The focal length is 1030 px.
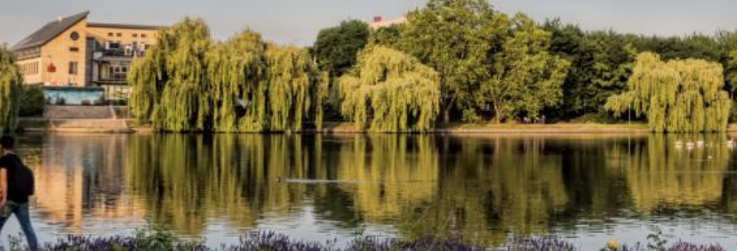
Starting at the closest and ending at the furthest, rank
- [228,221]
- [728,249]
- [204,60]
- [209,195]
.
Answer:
[728,249], [228,221], [209,195], [204,60]

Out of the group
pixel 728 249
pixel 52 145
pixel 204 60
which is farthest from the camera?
pixel 204 60

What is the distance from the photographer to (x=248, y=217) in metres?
20.1

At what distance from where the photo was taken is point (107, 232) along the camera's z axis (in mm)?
18169

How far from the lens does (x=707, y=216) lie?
790 inches

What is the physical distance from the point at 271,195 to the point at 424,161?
1485 centimetres

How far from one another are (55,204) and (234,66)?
137 feet

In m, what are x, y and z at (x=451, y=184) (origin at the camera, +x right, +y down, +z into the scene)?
(2.25, 1.61, 27.90)

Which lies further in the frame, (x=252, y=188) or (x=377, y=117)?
(x=377, y=117)

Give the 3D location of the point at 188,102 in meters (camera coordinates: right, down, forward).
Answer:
(-10.85, -1.36, 64.86)

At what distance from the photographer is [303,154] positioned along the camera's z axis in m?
42.8

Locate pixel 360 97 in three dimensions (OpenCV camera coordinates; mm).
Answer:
(-475, -1836, 68649)

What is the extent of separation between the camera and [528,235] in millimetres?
16810

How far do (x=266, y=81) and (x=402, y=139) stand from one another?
1029 centimetres

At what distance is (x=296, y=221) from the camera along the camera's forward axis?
19.4 m

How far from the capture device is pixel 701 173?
3262cm

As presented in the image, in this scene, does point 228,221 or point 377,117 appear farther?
point 377,117

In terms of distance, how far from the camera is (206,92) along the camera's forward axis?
6526cm

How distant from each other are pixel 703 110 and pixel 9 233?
6553cm

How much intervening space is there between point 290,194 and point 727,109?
2305 inches

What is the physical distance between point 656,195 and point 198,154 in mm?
22387

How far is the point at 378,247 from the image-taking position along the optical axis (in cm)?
987

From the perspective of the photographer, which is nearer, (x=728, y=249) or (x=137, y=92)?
(x=728, y=249)
